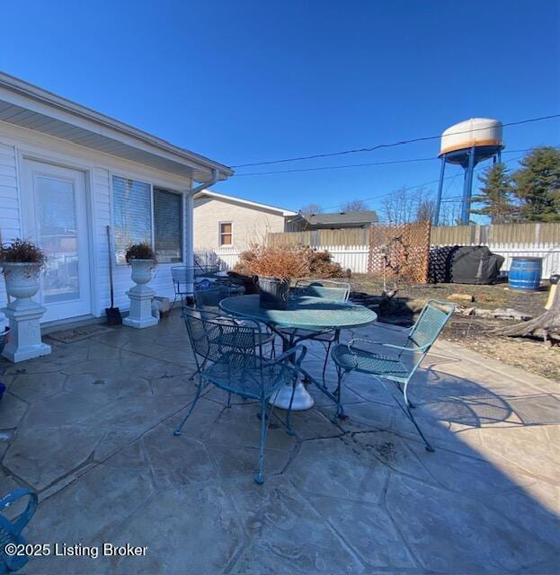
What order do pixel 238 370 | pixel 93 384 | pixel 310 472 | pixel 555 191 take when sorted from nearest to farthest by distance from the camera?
pixel 310 472
pixel 238 370
pixel 93 384
pixel 555 191

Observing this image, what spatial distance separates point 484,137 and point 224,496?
766 inches

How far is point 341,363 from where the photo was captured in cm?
214

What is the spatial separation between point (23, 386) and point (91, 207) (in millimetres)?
2610

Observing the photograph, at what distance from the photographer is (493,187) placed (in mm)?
17797

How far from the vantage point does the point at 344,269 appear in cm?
1153

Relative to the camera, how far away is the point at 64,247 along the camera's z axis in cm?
403

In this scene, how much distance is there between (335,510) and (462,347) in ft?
11.0

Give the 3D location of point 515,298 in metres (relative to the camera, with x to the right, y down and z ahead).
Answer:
(5.46, 0.26, 7.06)

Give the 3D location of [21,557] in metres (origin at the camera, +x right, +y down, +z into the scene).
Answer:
(-0.83, 0.87, 0.98)

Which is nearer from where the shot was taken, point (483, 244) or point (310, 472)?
point (310, 472)

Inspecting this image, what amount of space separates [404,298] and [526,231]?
22.7 feet

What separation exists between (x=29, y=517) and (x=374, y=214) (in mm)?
20898

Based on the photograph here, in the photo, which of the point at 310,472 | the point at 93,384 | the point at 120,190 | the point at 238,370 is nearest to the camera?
the point at 310,472

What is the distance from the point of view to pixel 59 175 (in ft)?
12.8

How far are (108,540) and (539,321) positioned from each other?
5159 mm

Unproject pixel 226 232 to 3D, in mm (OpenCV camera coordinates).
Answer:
(-2539, -2646, 14570)

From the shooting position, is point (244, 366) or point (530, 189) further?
point (530, 189)

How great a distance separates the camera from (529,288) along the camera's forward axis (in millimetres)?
7883

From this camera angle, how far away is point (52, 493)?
143 cm

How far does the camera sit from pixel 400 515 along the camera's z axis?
1397mm

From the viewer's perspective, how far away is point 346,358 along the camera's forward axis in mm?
2238

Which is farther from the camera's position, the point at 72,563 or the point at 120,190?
the point at 120,190
